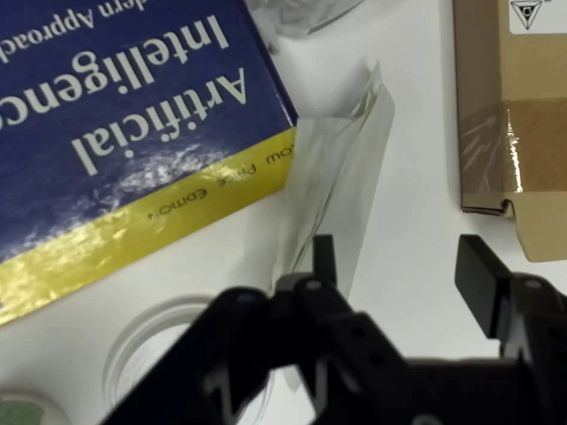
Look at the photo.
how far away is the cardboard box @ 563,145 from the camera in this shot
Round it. 0.23 m
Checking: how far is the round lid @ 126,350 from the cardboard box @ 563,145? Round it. 0.25 m
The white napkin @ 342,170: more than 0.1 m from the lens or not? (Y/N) Y
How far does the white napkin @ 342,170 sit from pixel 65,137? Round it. 0.13 m
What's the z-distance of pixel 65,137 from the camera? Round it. 0.19 m
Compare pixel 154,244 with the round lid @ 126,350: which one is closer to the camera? Pixel 154,244
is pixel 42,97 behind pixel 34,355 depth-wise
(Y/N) N
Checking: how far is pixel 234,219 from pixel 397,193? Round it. 0.10 m
